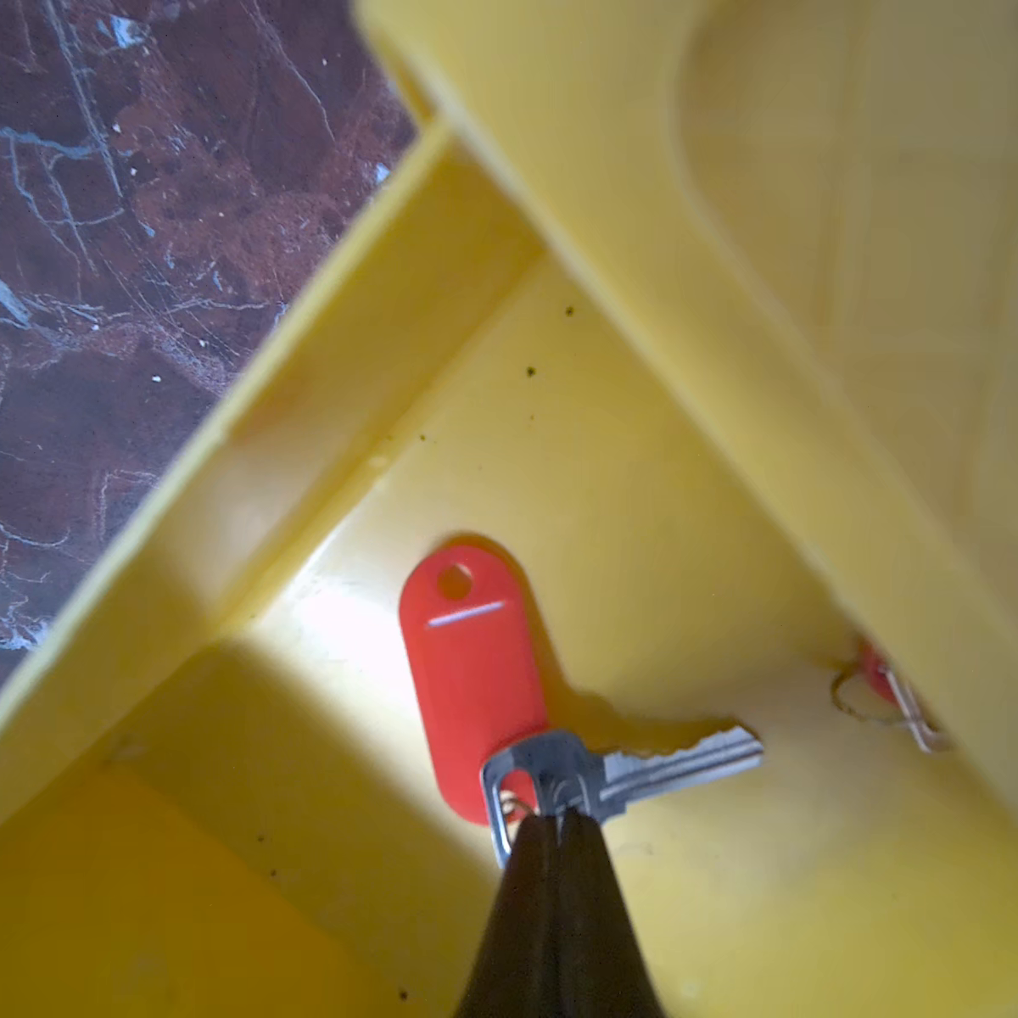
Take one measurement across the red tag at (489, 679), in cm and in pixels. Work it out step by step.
Actual size ≈ 2.4 cm
Edge pixels: (417, 696), (536, 669)
Size in the image = sqrt((536 - 417)^2 + (696 - 669)^2) = 122 px
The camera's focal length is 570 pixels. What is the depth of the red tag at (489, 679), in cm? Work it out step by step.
Depth = focal length * actual size / size in the image = 570 * 2.4 / 122 = 11.2 cm
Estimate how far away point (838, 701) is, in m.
0.108
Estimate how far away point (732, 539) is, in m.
0.103
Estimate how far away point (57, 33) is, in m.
0.224
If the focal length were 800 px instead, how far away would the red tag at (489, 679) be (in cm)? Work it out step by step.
Depth = focal length * actual size / size in the image = 800 * 2.4 / 122 = 15.7 cm
